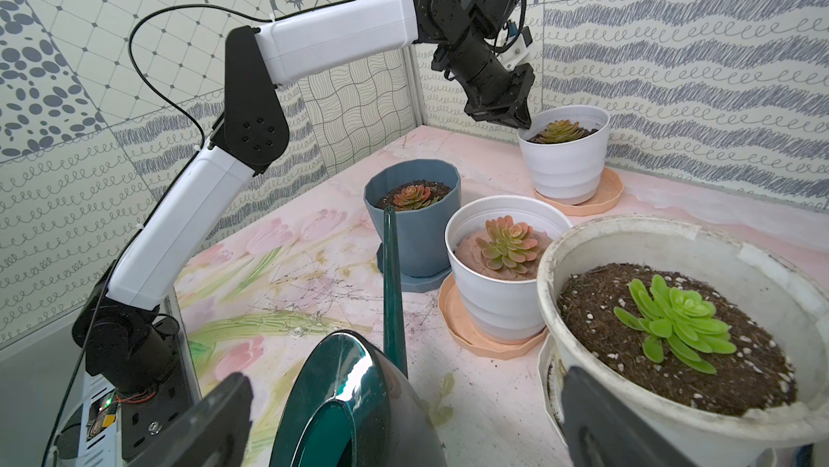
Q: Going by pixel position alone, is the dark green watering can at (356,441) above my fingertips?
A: no
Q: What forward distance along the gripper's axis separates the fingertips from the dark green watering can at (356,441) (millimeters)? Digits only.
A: 50
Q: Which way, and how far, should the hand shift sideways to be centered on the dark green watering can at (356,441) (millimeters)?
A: left: 28
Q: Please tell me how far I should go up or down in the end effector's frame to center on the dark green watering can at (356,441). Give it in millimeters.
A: down: 117
